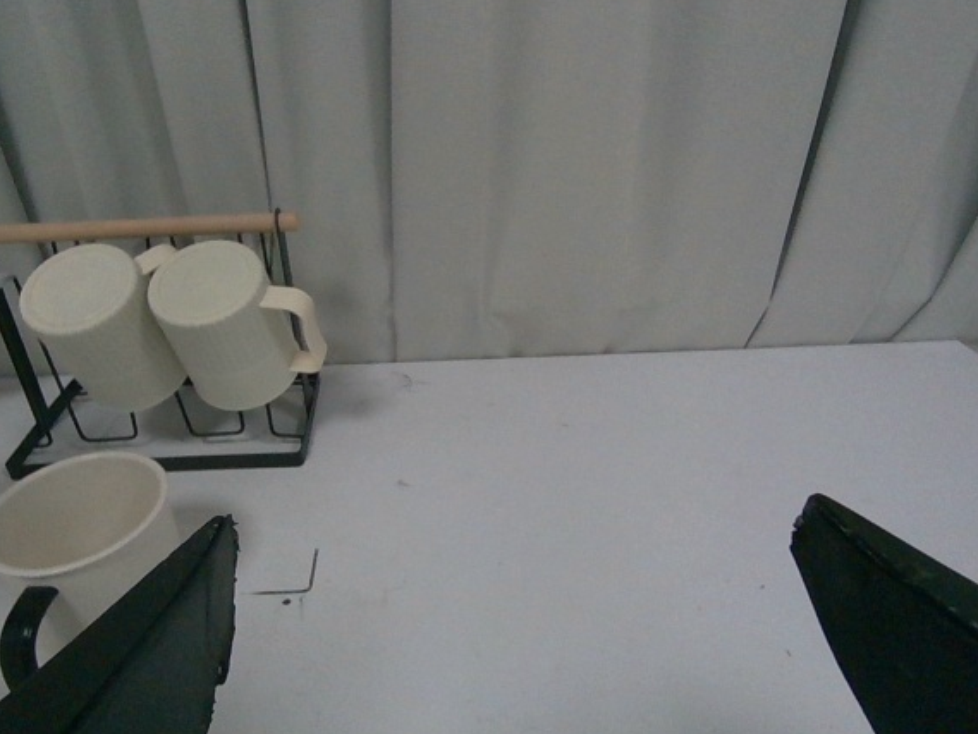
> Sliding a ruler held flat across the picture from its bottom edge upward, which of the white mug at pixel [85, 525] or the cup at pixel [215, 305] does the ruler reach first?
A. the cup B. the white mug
B. the white mug
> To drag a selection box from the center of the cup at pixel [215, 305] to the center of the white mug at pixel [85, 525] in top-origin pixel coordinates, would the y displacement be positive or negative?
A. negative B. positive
B. positive
